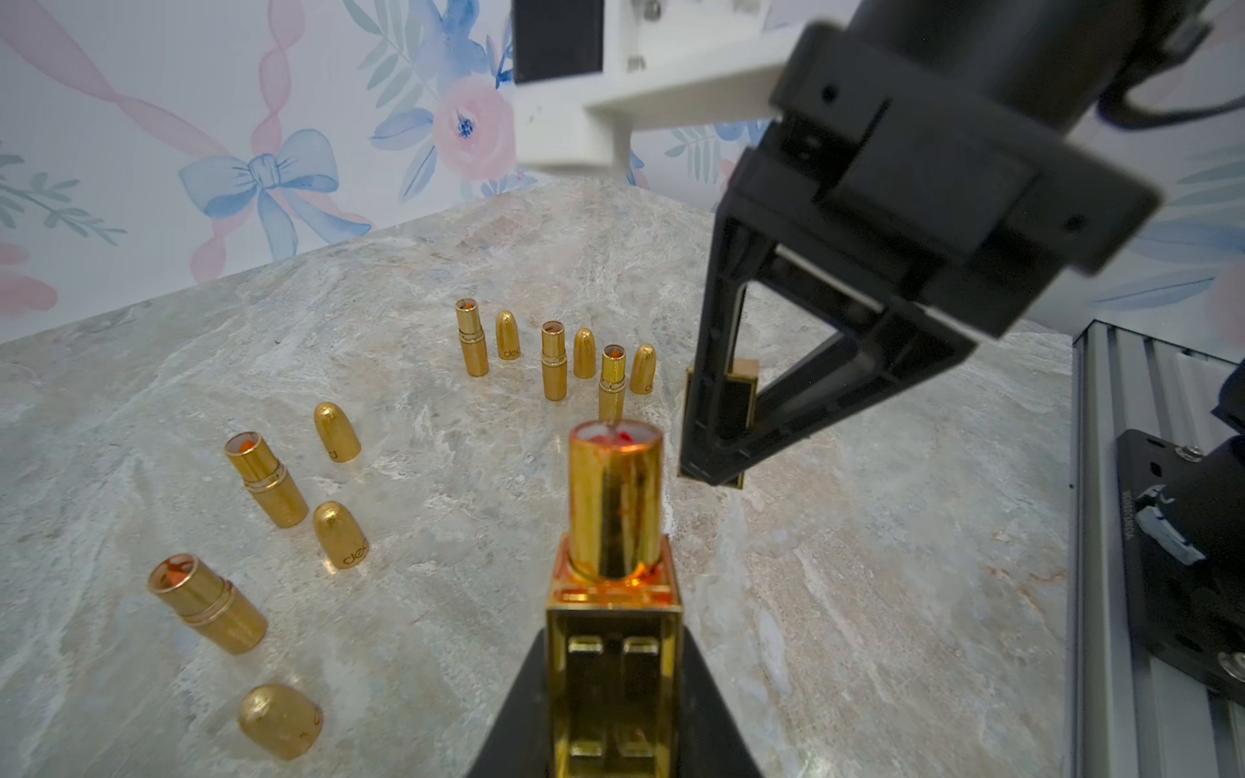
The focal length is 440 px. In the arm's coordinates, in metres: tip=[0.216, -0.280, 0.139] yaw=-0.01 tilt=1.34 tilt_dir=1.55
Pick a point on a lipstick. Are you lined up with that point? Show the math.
Lipstick: at (615, 539)
Where the gripper would land if it went straight down: (614, 640)
Gap right in the image ≈ -0.002 m
Gap up in the image ≈ 0.001 m
Image right, in the arm's axes = (cos(yaw), sin(yaw)) = (cos(-0.01), sin(-0.01)) = (1.000, -0.010)
Image up, in the arm's axes = (-sin(yaw), cos(yaw)) = (0.010, 1.000)
Move = gap right * image right + gap up * image up = -0.002 * (1.000, -0.010) + 0.001 * (0.010, 1.000) = (-0.002, 0.001) m
Target = tip + move = (0.216, -0.280) + (-0.002, 0.001) = (0.214, -0.279) m
Length of the move = sqrt((-0.002)^2 + 0.001^2) = 0.002 m
Lined up (within 0.02 m)? 0.002 < 0.02, so yes
